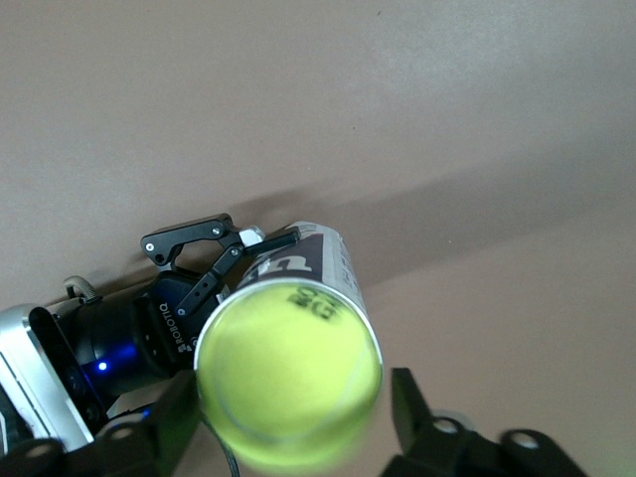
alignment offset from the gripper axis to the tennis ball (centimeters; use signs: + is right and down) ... -0.1, -1.8
